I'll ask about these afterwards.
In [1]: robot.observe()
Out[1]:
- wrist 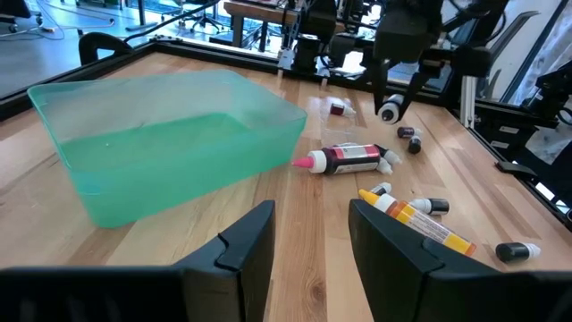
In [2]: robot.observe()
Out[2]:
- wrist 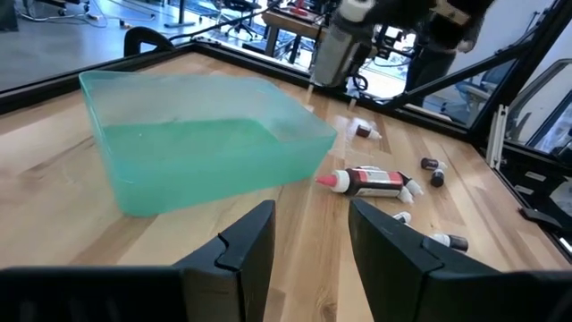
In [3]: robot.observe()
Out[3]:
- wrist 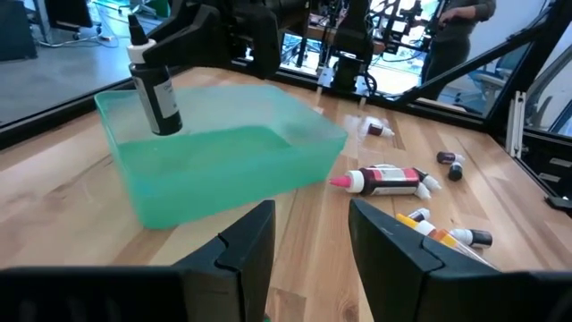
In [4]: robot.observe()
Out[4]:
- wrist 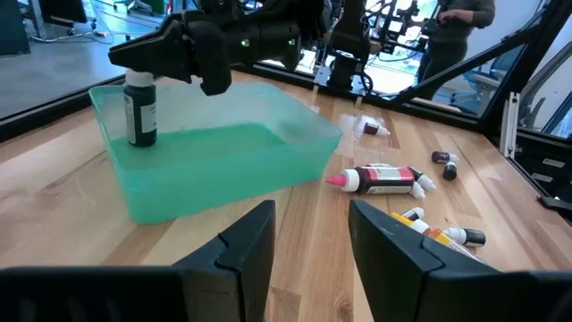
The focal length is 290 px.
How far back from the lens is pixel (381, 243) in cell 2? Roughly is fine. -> approx. 75 millimetres
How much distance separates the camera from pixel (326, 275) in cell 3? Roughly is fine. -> approx. 261 millimetres
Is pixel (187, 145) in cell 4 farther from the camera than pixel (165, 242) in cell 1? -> yes
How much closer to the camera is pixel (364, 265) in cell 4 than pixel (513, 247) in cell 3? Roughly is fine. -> 253 millimetres
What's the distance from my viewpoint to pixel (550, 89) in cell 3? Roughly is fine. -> approx. 1959 millimetres
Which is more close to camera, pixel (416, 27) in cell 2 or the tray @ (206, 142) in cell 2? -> pixel (416, 27) in cell 2
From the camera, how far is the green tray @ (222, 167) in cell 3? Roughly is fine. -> approx. 269 millimetres
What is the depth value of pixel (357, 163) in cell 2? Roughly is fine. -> approx. 464 millimetres
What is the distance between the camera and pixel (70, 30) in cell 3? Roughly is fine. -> approx. 3263 millimetres
